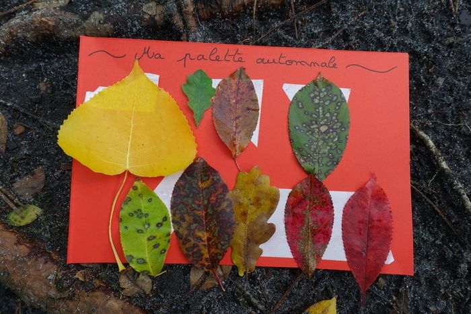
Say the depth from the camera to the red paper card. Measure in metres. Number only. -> 0.392
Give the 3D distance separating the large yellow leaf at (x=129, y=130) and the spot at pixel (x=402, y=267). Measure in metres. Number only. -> 0.225
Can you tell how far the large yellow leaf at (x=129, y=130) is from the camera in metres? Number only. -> 0.370
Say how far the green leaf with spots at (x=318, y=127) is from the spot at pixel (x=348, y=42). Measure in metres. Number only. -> 0.075
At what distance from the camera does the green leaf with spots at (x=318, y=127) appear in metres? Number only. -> 0.383
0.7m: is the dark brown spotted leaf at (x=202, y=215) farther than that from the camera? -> no
